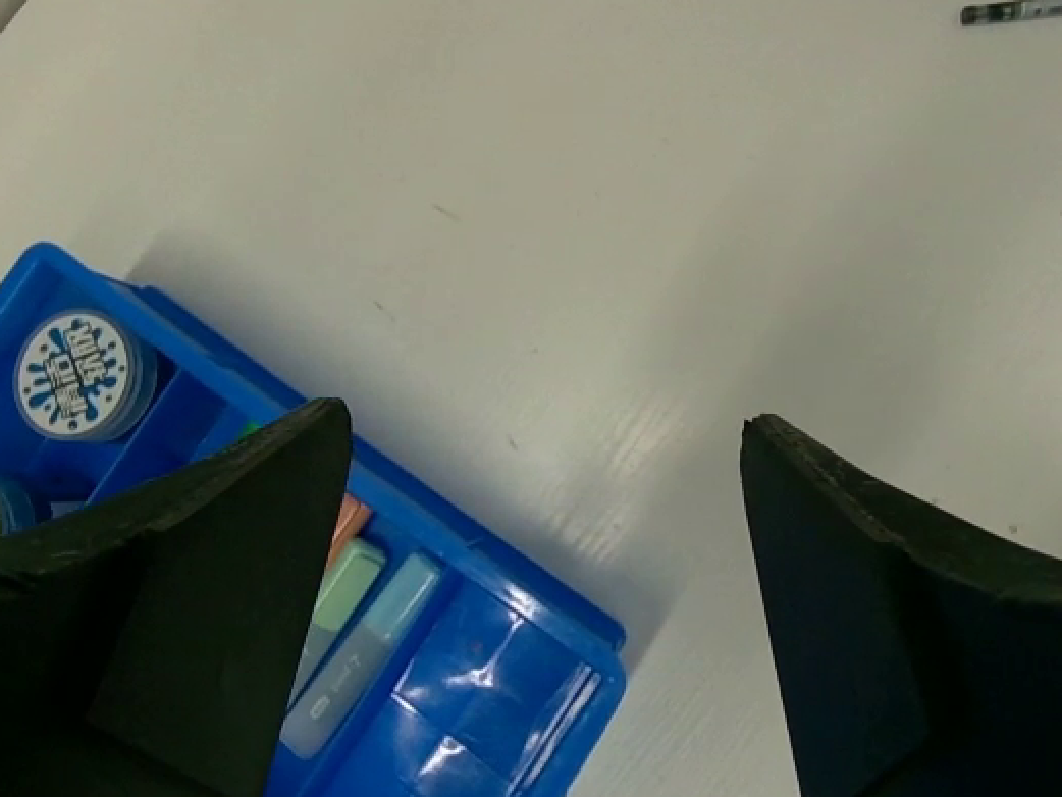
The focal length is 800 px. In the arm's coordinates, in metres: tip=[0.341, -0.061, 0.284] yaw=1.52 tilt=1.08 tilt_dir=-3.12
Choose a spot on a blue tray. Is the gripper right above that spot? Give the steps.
Blue tray: at (484, 712)
Going straight down, the gripper lands at: (635, 470)
Offset right in the picture ≈ -0.077 m
Offset up in the picture ≈ -0.121 m
Picture right, in the arm's axes = (cos(yaw), sin(yaw)) = (cos(1.52), sin(1.52)) = (0.051, 0.999)
Picture up, in the arm's axes = (-sin(yaw), cos(yaw)) = (-0.999, 0.051)
Move = offset right × picture right + offset up × picture up = -0.077 × (0.051, 0.999) + (-0.121) × (-0.999, 0.051) = (0.117, -0.083) m
Target = tip + move = (0.341, -0.061) + (0.117, -0.083) = (0.458, -0.144) m
Distance to move = √(0.117² + (-0.083)²) = 0.143 m
Lined up (within 0.02 m)? 0.143 ≥ 0.02, so no
